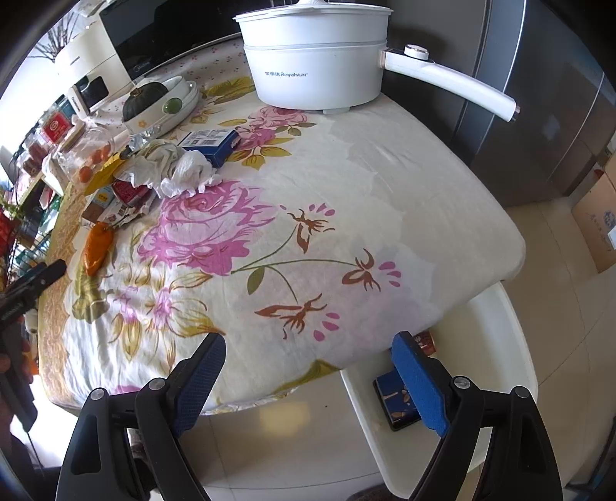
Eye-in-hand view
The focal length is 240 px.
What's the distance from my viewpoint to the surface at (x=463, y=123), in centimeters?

30.4 cm.

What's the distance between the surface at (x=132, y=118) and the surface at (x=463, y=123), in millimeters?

611 mm.

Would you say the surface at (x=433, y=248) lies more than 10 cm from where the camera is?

Yes.

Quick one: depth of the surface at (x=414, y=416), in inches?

13.7 in.

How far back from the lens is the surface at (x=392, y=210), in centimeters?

21.9 cm.

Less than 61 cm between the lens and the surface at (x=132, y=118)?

Yes.

